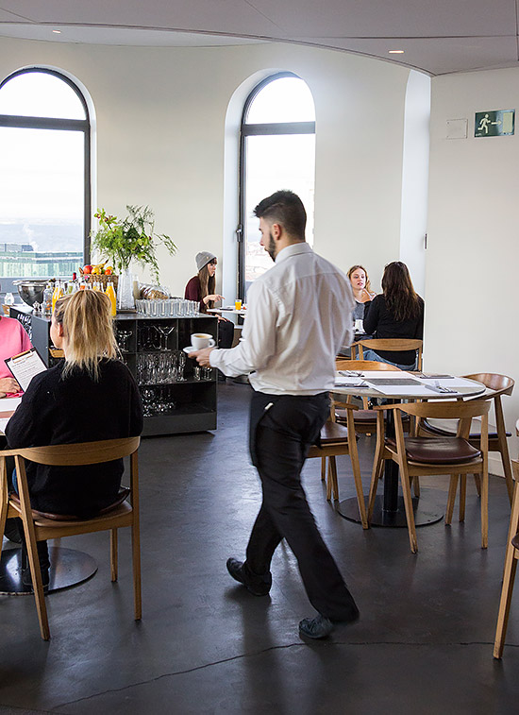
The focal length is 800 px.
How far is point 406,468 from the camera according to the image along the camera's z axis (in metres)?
4.29

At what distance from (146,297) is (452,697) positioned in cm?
484

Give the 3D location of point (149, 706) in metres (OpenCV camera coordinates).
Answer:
(-0.38, 1.22, 2.79)

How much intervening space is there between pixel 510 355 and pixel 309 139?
16.2 feet

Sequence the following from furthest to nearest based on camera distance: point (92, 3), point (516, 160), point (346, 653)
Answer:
point (516, 160)
point (92, 3)
point (346, 653)

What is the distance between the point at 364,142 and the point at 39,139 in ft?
13.6

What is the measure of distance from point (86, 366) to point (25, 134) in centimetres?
754

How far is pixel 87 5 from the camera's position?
4.66 m

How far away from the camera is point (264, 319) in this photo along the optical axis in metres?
3.20

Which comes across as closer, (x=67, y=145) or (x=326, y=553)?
(x=326, y=553)

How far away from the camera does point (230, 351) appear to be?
3.38 meters

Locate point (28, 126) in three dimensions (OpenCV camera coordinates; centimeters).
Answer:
(-286, -287, 989)

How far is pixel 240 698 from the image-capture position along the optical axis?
112 inches

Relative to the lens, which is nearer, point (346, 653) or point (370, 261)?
point (346, 653)

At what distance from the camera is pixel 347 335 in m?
3.55

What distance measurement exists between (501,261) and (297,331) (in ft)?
10.1

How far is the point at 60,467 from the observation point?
3240 mm

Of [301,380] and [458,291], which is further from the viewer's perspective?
[458,291]

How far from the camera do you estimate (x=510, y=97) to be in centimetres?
566

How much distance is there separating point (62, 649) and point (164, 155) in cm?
768

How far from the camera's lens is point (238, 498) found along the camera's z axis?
16.9 ft

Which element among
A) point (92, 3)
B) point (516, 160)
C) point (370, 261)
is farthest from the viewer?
point (370, 261)

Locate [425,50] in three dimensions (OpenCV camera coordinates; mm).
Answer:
(1107, -2051, 5332)
